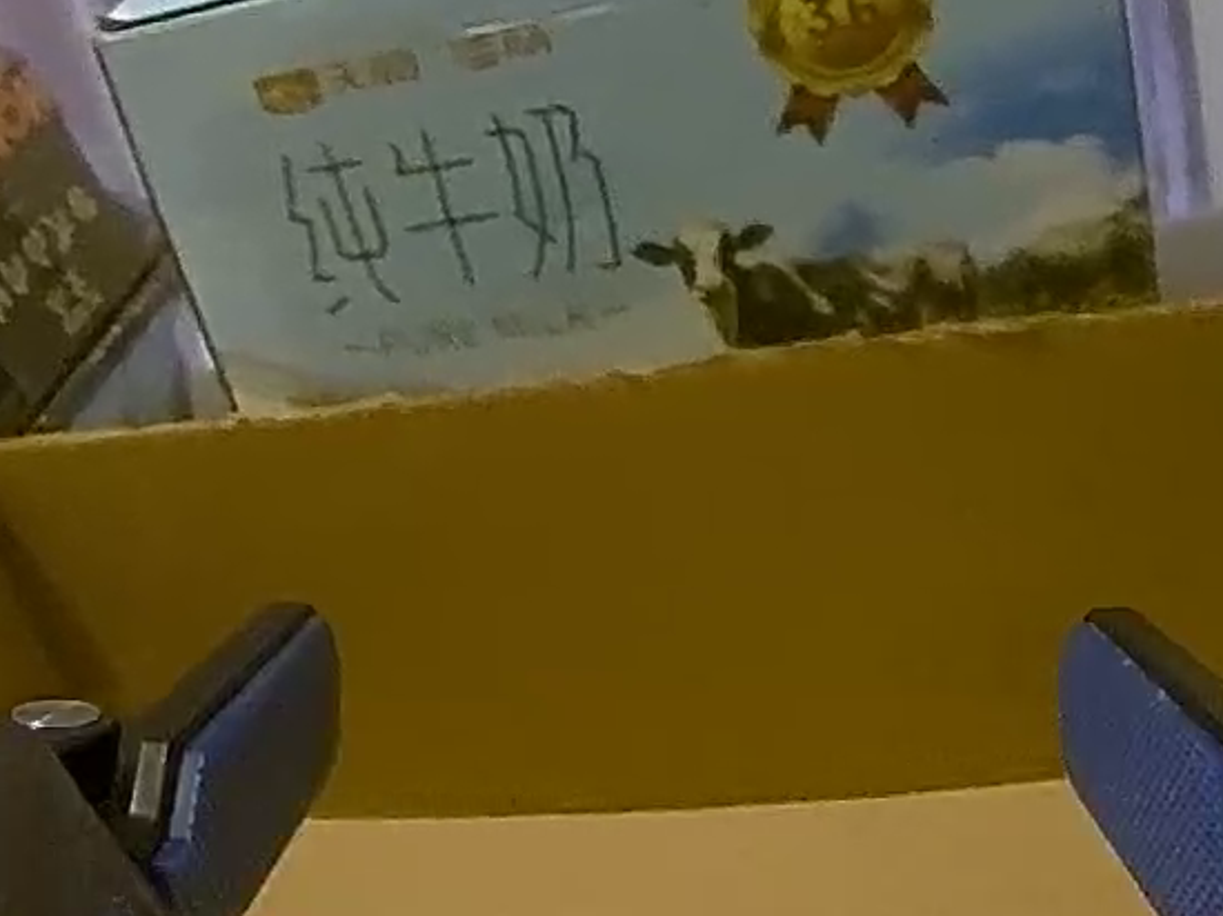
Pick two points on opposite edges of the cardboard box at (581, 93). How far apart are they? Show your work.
True span ≈ 27.3 cm
Edges: (137, 157), (1121, 16)
Span in pixels = √((1121 − 137)² + (157 − 16)²) = 994 px
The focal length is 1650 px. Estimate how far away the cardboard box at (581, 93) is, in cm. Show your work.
Distance = focal length × true span / span in pixels = 1650 × 27.3 / 994 = 45.3 cm
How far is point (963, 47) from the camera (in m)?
0.42
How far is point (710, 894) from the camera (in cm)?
37.0
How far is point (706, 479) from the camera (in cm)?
34.7
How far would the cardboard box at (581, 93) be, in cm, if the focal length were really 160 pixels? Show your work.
Distance = focal length × true span / span in pixels = 160 × 27.3 / 994 = 4.4 cm
